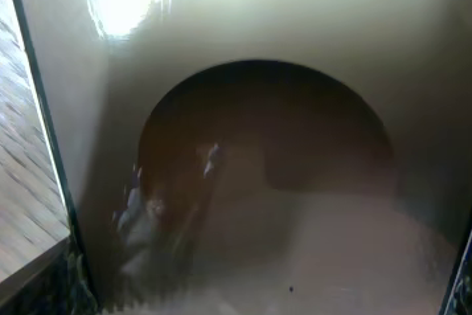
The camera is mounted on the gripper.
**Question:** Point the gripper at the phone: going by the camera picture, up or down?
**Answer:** Up

